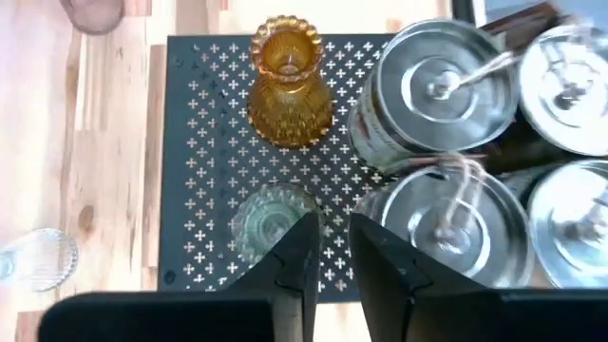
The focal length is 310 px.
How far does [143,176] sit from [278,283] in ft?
1.20

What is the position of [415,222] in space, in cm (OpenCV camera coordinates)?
(5.3, 2.5, 15.4)

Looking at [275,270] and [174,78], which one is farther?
[174,78]

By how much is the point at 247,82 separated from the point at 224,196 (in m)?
0.09

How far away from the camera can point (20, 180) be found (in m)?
0.36

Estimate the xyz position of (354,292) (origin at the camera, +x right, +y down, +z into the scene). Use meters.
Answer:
(0.033, 0.089, 0.227)

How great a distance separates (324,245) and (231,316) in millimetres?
201

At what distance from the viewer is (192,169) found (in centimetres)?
23.7

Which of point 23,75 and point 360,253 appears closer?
point 360,253

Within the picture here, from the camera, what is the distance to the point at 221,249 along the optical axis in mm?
229

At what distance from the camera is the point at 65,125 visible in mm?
374

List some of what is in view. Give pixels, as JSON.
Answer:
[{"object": "clear holder", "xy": [273, 218]}]

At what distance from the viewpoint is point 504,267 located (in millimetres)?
148

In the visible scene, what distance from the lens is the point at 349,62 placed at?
0.26 meters

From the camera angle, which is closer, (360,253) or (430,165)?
(360,253)

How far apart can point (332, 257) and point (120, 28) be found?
400 mm

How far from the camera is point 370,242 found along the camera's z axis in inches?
3.16

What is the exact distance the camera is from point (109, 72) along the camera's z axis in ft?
1.27
